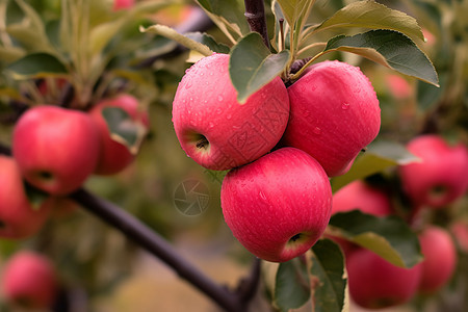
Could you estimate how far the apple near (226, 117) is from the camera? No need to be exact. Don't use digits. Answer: fifty centimetres
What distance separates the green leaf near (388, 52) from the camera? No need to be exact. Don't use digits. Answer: fifty-two centimetres
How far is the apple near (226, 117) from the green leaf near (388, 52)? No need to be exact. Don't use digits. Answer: twelve centimetres
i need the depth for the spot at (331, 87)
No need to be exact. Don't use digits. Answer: fifty-three centimetres
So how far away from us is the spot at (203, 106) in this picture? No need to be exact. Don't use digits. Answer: fifty centimetres
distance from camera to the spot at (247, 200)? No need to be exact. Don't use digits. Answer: fifty-two centimetres
